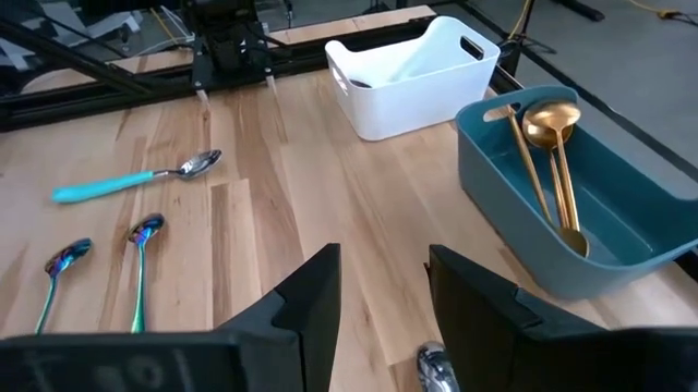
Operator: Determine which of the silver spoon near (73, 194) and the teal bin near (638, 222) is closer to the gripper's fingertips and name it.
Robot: the teal bin
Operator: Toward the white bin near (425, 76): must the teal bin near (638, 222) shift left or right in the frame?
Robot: left
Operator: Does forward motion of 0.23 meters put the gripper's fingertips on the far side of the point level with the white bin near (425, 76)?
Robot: nope
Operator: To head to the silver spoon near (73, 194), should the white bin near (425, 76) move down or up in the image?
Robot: down
